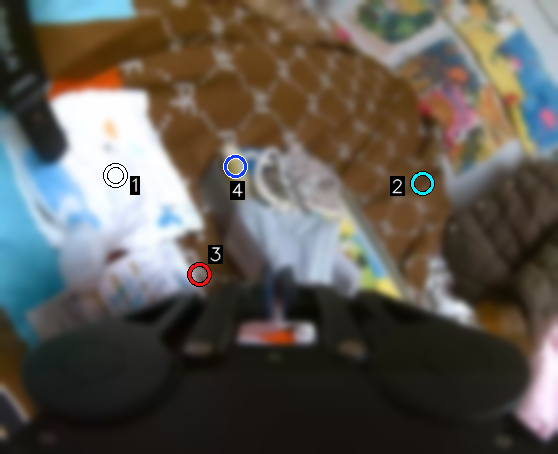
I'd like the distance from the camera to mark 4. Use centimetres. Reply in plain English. Mark 4 is at a depth of 22.8 cm.
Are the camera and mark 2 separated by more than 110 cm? No
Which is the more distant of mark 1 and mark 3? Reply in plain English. Out of mark 1 and mark 3, the one further from the camera is mark 3.
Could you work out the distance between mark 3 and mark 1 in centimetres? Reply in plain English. The vector from mark 3 to mark 1 has a length of 9.7 cm.
